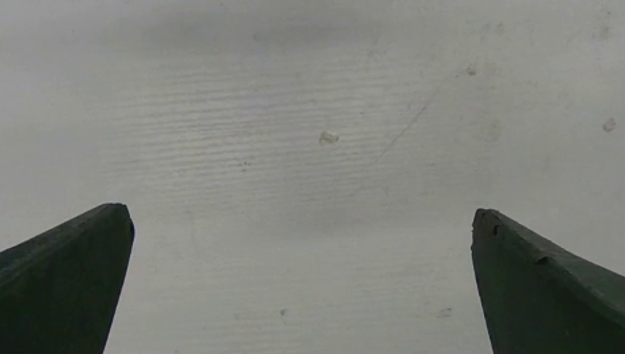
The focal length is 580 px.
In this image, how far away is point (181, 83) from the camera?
0.253 metres

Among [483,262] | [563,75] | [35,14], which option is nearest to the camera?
[483,262]

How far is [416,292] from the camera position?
1.009ft

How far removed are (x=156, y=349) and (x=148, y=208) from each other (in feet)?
0.270

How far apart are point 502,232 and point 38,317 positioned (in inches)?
3.63

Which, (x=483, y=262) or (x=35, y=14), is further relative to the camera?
(x=35, y=14)

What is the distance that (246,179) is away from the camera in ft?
0.897

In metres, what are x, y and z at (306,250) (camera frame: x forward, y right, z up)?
(0.292, -0.003, -0.036)

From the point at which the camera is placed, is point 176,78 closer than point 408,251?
Yes

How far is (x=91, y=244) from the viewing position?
12.5 cm

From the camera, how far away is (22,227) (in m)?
0.274

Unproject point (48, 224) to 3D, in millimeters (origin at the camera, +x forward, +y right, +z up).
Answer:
(275, -124, -22)

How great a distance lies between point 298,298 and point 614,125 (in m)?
0.179

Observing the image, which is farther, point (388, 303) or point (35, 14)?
point (388, 303)

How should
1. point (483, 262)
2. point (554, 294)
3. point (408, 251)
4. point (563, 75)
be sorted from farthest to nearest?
point (408, 251) > point (563, 75) > point (483, 262) > point (554, 294)

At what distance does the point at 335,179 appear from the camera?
27.7 centimetres

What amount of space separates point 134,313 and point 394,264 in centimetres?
13.5

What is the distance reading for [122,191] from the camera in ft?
0.889

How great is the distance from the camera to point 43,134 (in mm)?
257

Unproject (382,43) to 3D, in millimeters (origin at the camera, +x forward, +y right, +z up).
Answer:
(253, 31, 59)

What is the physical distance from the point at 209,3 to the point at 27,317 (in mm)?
171

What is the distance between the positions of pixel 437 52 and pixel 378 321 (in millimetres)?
145

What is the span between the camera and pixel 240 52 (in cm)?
25.0
